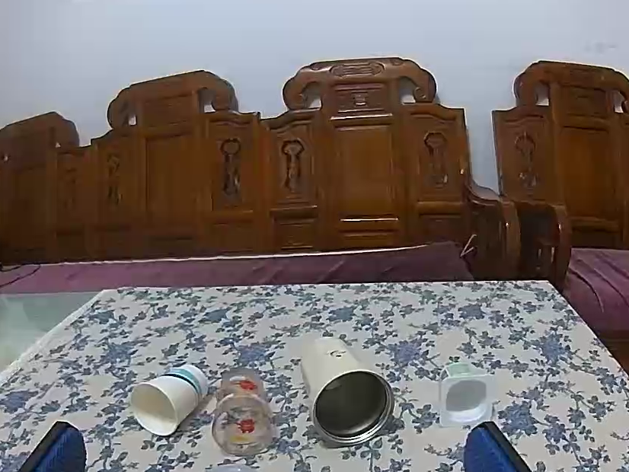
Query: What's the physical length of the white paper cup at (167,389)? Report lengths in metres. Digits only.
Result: 0.102
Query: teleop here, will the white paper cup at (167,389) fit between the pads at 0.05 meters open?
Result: no
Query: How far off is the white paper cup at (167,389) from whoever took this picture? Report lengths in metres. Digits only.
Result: 0.528
